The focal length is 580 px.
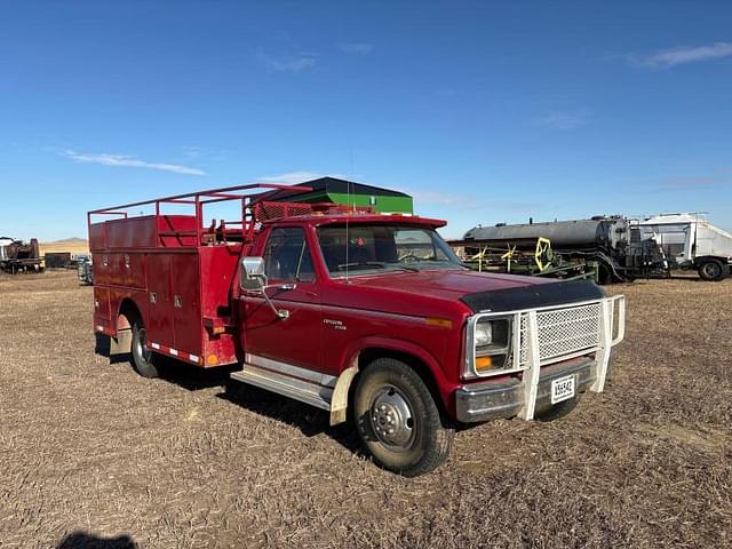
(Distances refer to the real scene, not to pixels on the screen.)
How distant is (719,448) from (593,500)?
165 centimetres

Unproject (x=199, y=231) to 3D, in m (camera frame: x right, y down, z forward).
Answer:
(-1.83, -0.47, 6.38)

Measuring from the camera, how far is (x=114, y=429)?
5707mm

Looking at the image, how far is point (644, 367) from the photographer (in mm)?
7773

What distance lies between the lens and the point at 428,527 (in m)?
3.64

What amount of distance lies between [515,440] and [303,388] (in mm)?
1919

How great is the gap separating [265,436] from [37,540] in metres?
2.09

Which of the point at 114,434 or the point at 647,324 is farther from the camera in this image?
the point at 647,324

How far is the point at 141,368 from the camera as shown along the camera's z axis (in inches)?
317

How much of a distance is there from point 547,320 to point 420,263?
5.00 feet

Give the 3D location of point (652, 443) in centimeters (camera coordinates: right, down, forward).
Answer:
(245, 144, 496)

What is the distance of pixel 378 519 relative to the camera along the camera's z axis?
377cm

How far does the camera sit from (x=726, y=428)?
5305mm

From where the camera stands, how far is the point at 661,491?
4.07 meters

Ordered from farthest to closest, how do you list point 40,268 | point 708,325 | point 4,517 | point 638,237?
point 40,268
point 638,237
point 708,325
point 4,517

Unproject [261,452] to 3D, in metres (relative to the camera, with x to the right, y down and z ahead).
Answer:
(-0.90, 1.53, 4.99)

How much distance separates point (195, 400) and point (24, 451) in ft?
6.22

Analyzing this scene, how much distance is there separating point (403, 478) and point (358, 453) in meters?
0.61

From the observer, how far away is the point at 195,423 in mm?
5844

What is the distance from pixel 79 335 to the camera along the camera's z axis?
1179 centimetres

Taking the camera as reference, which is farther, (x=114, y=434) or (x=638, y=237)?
(x=638, y=237)

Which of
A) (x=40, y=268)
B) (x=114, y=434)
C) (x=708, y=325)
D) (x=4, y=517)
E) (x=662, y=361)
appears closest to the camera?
(x=4, y=517)

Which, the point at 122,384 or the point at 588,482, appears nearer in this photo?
the point at 588,482
